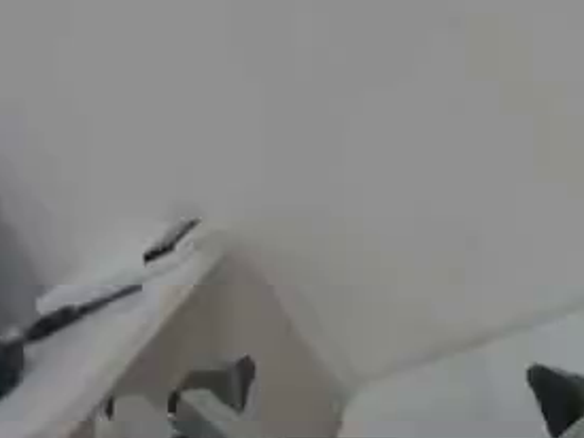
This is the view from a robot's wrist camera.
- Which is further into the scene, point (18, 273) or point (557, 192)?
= point (18, 273)
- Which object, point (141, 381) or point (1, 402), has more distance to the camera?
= point (141, 381)
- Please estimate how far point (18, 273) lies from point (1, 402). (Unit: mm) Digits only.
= 324
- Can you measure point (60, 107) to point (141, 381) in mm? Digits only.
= 316
